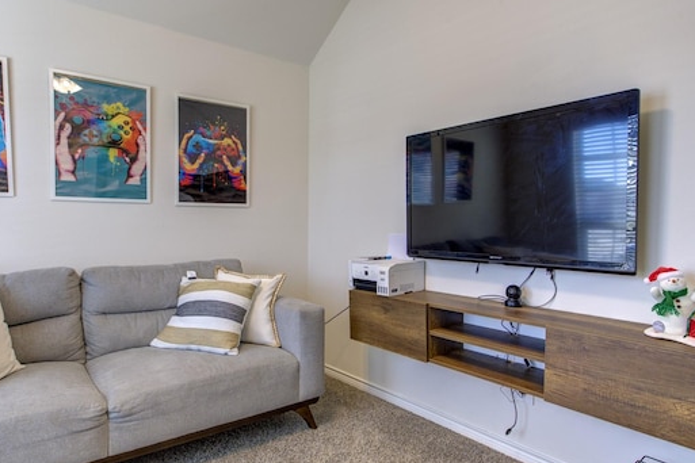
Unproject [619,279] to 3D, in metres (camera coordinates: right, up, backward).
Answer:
(1.08, -0.19, -1.73)

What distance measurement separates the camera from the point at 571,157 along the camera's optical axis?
1.73 metres

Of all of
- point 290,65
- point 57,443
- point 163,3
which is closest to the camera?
point 57,443

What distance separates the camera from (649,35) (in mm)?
1686

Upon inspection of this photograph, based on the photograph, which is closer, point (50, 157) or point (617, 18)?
point (617, 18)

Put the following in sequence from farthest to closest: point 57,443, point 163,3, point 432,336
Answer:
point 163,3
point 432,336
point 57,443

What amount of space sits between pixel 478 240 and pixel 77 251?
2.23 metres

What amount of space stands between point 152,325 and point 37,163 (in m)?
1.09

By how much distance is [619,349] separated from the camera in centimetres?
145

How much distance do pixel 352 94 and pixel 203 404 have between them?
215 cm

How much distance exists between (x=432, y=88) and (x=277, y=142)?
130cm

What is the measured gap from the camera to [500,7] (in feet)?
7.07

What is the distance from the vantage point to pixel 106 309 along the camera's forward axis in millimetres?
2292

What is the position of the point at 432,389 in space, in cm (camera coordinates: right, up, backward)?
(49, -91, -246)

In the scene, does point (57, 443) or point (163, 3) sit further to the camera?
point (163, 3)

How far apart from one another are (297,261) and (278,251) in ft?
0.61

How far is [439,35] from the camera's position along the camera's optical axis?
2437 mm

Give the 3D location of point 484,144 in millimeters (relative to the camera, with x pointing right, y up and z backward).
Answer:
(637, 406, -2047)

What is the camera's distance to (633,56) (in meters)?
1.73

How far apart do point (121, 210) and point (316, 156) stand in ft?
4.69

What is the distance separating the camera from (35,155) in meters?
2.34

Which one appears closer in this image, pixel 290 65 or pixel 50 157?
pixel 50 157

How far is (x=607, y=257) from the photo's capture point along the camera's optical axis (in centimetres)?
164
